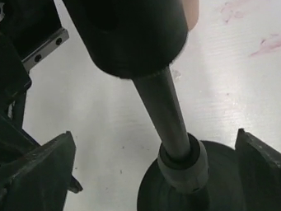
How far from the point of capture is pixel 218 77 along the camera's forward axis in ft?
1.08

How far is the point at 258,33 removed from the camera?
34.0 centimetres

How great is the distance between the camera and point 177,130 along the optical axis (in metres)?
0.12

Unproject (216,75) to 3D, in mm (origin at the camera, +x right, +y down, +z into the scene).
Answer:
(79, -31, 329)

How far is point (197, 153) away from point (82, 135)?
20.6 cm

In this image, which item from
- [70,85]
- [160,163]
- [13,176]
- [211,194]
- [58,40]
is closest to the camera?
[13,176]

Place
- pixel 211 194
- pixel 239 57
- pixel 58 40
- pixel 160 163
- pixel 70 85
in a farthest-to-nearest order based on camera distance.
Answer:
1. pixel 70 85
2. pixel 239 57
3. pixel 211 194
4. pixel 58 40
5. pixel 160 163

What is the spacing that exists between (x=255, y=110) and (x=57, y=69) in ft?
0.74

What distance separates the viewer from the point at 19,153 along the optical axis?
0.575 feet

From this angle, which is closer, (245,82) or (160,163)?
(160,163)

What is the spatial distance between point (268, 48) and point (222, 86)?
0.217 ft

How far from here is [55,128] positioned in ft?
1.14

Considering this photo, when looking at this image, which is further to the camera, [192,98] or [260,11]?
[260,11]

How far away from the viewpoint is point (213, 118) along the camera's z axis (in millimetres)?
309

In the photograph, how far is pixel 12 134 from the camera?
0.17 metres

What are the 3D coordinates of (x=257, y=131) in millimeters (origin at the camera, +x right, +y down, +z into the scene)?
(109, 24, 294)

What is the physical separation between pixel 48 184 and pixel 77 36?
303 millimetres

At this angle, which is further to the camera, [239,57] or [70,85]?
[70,85]

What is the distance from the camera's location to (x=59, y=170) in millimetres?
134

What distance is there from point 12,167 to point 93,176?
212mm

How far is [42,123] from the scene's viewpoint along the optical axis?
0.35m

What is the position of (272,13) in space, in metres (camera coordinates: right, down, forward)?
(0.147, -0.102, 0.347)

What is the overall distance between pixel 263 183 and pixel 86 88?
27.6cm
